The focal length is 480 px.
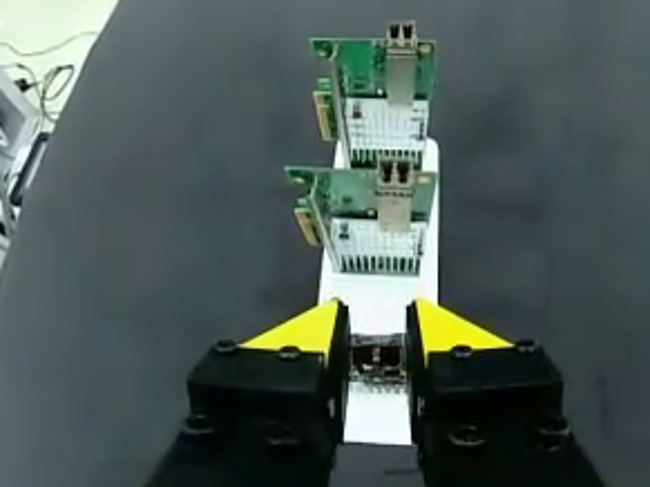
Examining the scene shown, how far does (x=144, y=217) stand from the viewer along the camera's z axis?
377 millimetres

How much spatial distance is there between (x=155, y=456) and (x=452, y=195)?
29.5cm

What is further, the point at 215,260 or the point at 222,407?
the point at 215,260

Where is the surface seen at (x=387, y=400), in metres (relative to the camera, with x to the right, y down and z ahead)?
(0.037, 0.104, 0.294)

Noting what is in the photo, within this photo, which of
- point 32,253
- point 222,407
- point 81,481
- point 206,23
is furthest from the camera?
point 206,23

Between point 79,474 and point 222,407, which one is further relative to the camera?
point 79,474

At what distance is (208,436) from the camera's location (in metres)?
0.082

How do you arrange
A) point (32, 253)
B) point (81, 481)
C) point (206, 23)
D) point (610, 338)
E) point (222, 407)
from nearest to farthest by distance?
point (222, 407) < point (610, 338) < point (81, 481) < point (32, 253) < point (206, 23)

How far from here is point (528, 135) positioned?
344 millimetres

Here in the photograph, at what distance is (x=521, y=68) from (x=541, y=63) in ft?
0.069

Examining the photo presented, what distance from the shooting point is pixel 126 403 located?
32.3 cm

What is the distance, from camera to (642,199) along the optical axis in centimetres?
30.6

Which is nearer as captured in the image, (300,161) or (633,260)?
(633,260)

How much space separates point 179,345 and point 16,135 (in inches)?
59.88

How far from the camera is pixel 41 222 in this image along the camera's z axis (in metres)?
0.394

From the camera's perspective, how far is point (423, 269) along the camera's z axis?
320 millimetres

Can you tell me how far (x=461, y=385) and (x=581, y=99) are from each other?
35.7cm

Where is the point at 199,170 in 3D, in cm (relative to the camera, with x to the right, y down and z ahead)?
(-10.5, -5.7, 38.4)

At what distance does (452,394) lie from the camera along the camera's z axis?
83 millimetres

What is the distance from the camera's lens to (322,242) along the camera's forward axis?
264mm

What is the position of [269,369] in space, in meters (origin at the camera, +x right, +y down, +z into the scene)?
(-0.012, 0.026, 0.094)

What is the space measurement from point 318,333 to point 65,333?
32.9 cm
